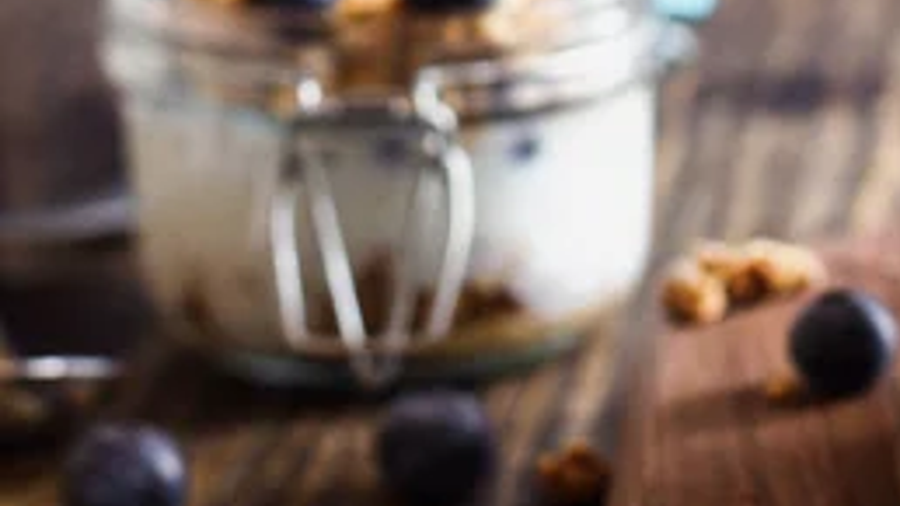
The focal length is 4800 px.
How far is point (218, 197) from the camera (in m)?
0.808
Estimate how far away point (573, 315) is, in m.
0.815
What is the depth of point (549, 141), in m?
0.812
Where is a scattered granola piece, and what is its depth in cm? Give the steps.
Pixel: (762, 266)
Edges: (695, 259), (825, 273)
Apparent span = √((825 - 695)² + (273 - 259)²) = 131 px
Actual span ≈ 2.1 cm
Depth = focal length · actual span / apparent span = 4800 · 2.1 / 131 = 76.9 cm
